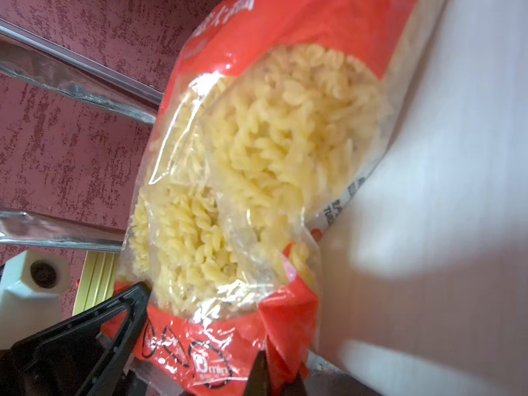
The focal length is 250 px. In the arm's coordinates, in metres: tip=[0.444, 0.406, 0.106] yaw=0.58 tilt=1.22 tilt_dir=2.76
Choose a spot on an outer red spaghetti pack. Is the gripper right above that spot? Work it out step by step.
Outer red spaghetti pack: at (291, 77)
Spot straight below the gripper: (267, 364)
Gap right in the image ≈ 0.048 m
Gap up in the image ≈ 0.076 m
Image right, in the arm's axes = (cos(yaw), sin(yaw)) = (cos(0.58), sin(0.58)) = (0.836, 0.548)
Image up, in the arm's axes = (-sin(yaw), cos(yaw)) = (-0.548, 0.836)
Move = gap right × image right + gap up × image up = 0.048 × (0.836, 0.548) + 0.076 × (-0.548, 0.836) = (-0.002, 0.090) m
New position = tip + move = (0.444, 0.406) + (-0.002, 0.090) = (0.442, 0.496) m
Length of the move = √((-0.002)² + 0.090²) = 0.090 m
Lined up (within 0.02 m)? 0.090 ≥ 0.02, so no
